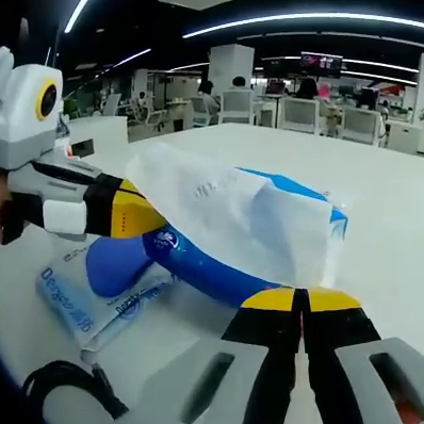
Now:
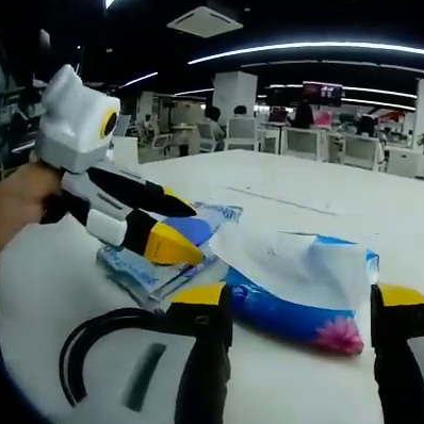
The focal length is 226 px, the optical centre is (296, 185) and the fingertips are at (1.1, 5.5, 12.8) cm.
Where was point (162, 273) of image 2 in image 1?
[99, 312]
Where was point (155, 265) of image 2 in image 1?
[95, 297]
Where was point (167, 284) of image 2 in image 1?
[104, 331]
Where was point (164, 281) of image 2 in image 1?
[100, 326]
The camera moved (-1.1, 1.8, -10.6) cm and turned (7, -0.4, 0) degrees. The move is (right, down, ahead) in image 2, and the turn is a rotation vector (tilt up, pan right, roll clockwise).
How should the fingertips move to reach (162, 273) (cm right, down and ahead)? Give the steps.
In image 1: (99, 312)
Lens distortion: too large to triangulate
Estimated depth ≈ 19.9 cm
Right of the camera ≈ -14.5 cm
Down from the camera ≈ 9.5 cm
From the fingertips = (right, down, depth) - fingertips = (-14.5, 9.5, 19.9) - (1.1, 5.5, 12.8) = (-15.6, 4.0, 7.1) cm
Would the fingertips close on that exact spot? no
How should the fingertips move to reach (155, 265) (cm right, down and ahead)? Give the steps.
In image 1: (95, 297)
Lens distortion: too large to triangulate
Estimated depth ≈ 20.7 cm
Right of the camera ≈ -16.0 cm
Down from the camera ≈ 9.1 cm
From the fingertips = (right, down, depth) - fingertips = (-16.0, 9.1, 20.7) - (1.1, 5.5, 12.8) = (-17.1, 3.6, 7.9) cm
Would the fingertips close on that exact spot? no
